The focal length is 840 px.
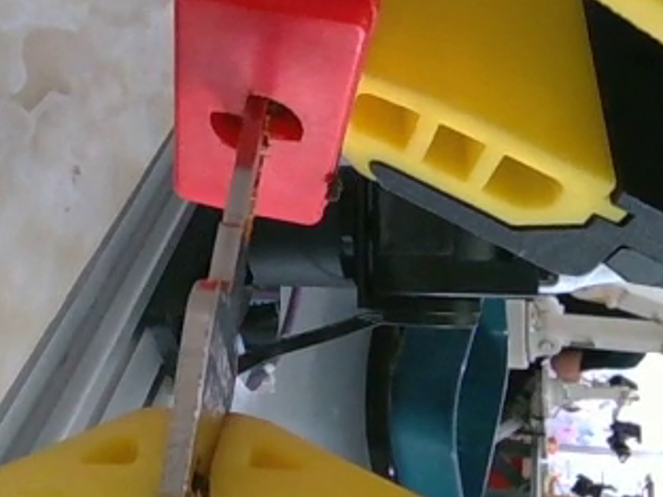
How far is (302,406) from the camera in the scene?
0.567 m

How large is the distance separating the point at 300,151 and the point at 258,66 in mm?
15

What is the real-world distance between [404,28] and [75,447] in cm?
8.3

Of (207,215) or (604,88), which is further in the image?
(207,215)

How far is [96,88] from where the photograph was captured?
31.3 cm

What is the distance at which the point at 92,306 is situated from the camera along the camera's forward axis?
1.032ft

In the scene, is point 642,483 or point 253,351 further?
point 642,483

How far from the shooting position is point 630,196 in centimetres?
12.8

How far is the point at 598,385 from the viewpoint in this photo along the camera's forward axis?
3.914 meters

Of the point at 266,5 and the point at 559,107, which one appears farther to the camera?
the point at 559,107

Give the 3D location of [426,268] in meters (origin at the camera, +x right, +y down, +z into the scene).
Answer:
(0.040, 0.008, 0.378)

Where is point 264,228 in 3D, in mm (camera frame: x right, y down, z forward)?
(-34, -10, 419)

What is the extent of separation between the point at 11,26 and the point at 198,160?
19.0 centimetres

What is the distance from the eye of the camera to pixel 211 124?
0.096 metres

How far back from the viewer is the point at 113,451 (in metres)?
0.082

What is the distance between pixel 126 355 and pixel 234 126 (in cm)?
25.9

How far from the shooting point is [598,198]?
13.1cm

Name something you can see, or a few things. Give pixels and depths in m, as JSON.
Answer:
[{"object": "keyhole", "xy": [264, 124], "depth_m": 0.093}, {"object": "key", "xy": [207, 340], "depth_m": 0.078}]
